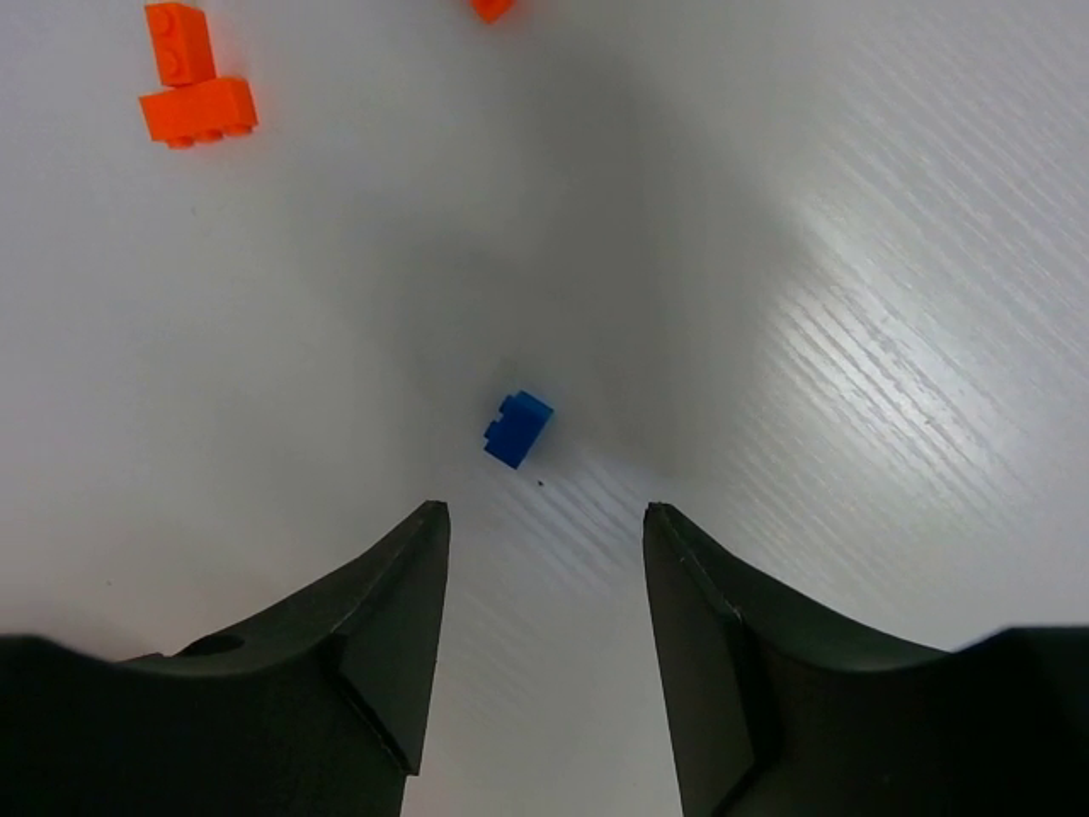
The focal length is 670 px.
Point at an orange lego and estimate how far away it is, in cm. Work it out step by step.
Pixel: (172, 55)
Opposite edges: (154, 47), (207, 37)
Span in the image = sqrt((207 - 154)**2 + (47 - 37)**2) = 54 px
Real span ~ 1.1 cm
Distance from the camera = focal length * real span / span in the image = 670 * 1.1 / 54 = 13.6 cm
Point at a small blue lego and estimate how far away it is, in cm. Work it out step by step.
Pixel: (513, 434)
Opposite edges: (497, 456), (534, 397)
Span in the image = sqrt((534 - 497)**2 + (456 - 397)**2) = 70 px
Real span ~ 1.7 cm
Distance from the camera = focal length * real span / span in the image = 670 * 1.7 / 70 = 16.3 cm
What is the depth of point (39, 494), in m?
0.203
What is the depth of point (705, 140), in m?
0.138
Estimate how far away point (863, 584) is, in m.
0.163
